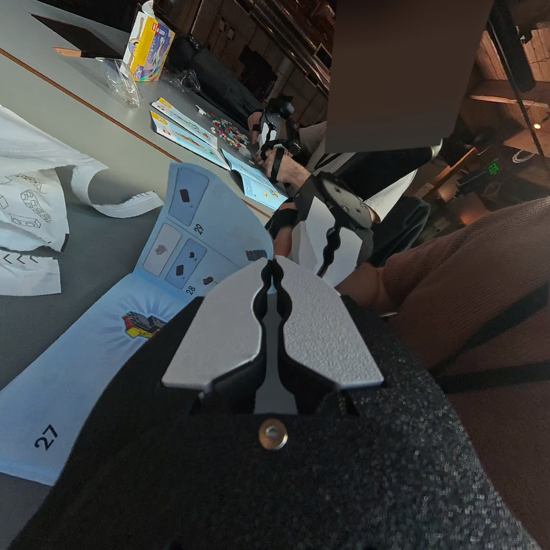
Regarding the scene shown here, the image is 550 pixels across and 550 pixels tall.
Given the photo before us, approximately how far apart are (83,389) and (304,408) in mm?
155

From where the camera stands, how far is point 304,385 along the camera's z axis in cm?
6.9

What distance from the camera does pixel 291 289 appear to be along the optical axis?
99 mm

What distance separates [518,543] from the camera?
3.9 centimetres

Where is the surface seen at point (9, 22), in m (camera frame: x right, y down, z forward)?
(-0.455, -0.433, 0.395)

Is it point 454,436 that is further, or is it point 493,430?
point 493,430

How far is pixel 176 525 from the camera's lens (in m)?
0.038

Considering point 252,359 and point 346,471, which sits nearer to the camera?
point 346,471

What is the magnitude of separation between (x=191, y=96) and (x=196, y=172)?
1.083 meters

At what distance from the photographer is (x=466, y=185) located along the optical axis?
2.698 m

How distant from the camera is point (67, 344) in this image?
0.459ft

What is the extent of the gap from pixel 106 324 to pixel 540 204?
18.37 inches

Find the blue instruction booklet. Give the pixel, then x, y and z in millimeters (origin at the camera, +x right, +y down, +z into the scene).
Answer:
(190,238), at (-63, -28, 172)

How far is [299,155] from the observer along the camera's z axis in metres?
0.966

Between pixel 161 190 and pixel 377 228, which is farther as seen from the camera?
pixel 377 228

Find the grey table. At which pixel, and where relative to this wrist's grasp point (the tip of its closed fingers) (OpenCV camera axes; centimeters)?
(98, 131), offset (-25.6, -19.9, 19.2)

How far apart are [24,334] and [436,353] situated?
1.165 feet

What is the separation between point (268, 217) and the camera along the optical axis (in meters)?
0.532

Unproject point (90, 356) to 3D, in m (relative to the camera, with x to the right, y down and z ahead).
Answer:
(-0.115, 0.051, 0.144)
